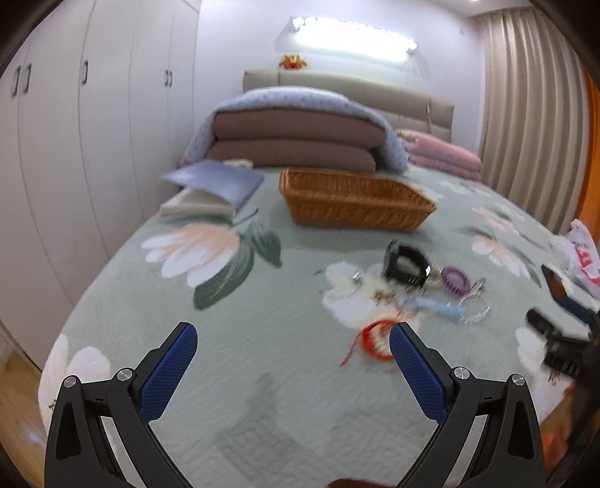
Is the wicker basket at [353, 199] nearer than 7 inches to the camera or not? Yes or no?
No.
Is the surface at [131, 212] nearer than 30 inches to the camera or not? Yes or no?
No.
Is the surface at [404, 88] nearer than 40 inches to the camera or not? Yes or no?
No.
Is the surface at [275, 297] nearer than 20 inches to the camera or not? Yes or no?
Yes.
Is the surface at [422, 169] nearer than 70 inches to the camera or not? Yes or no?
Yes.
